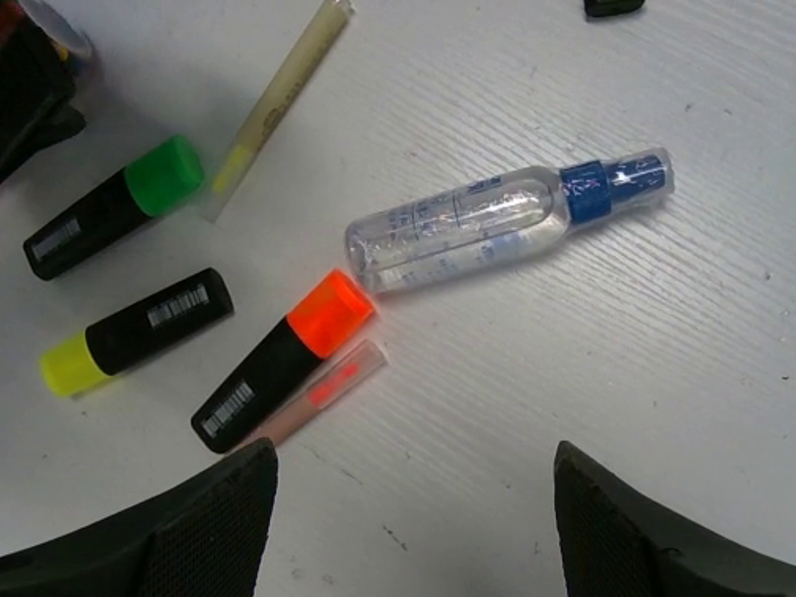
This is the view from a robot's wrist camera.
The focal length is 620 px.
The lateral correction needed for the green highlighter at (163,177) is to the left.
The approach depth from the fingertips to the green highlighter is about 17.7 cm.
